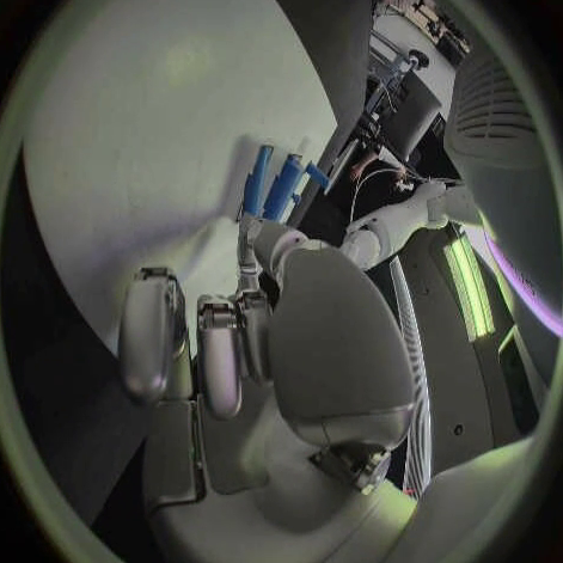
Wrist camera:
Give the depth of the spot at <291, 104> relative to the camera. Round it.
Answer: It's roughly 4 in from the lens.
Say whether the spot at <203, 250> sits closer to the lens than the spot at <251, 102> does. True or false?
Answer: False.
checking depth order, the spot at <230, 151> or the spot at <170, 140> nearer the camera?
Answer: That's the spot at <170, 140>.
Judge whether the spot at <183, 202> lies more than 4.4 in away from the camera. True or false?
Answer: False.
